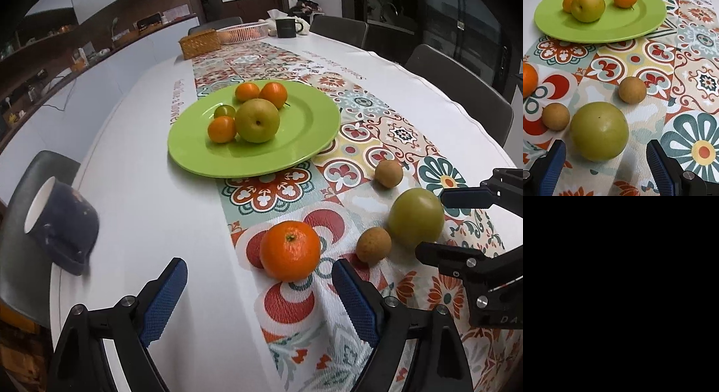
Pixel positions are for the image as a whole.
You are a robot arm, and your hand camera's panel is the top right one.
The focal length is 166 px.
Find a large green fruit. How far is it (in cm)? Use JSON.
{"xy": [599, 131], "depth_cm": 11.3}
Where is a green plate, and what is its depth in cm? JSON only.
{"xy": [631, 26], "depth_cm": 21.2}
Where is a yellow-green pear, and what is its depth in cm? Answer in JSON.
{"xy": [587, 6], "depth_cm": 19.8}
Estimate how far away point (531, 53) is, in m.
0.210
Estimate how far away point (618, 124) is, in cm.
11.7
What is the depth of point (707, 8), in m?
0.283
